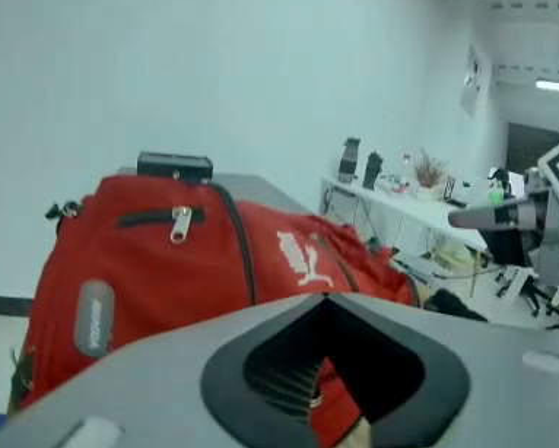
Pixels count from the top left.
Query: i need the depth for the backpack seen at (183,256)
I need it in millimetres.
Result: Roughly 192 millimeters from the viewpoint.
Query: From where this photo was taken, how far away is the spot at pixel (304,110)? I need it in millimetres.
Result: Looks like 1000 millimeters.
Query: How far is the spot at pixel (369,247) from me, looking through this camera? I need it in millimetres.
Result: The camera is 450 millimeters from the spot at pixel (369,247).
